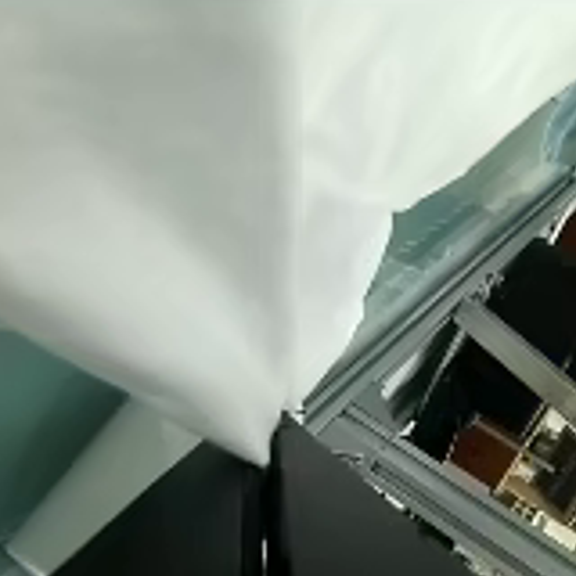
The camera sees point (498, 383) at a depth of 63.3 cm.
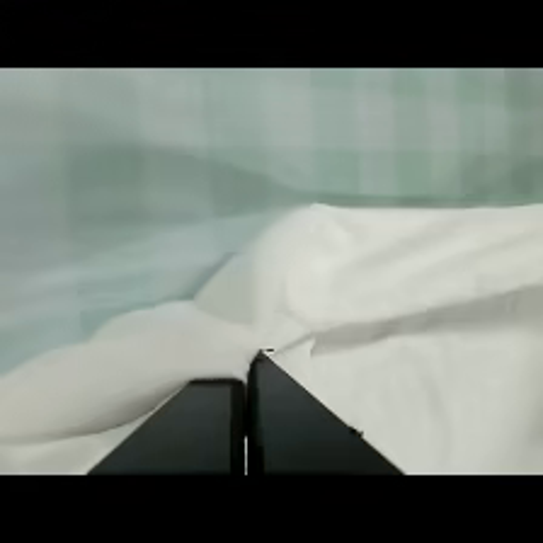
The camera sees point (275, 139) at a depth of 33.8 cm.
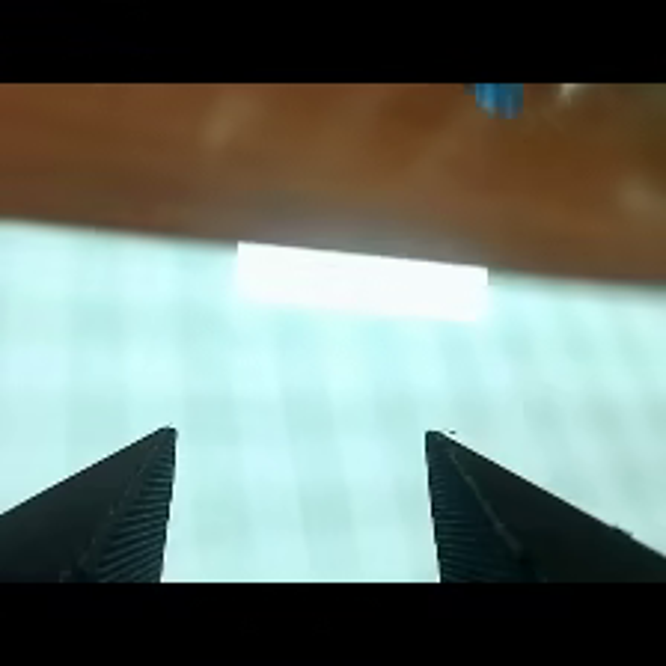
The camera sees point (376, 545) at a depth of 49.6 cm.
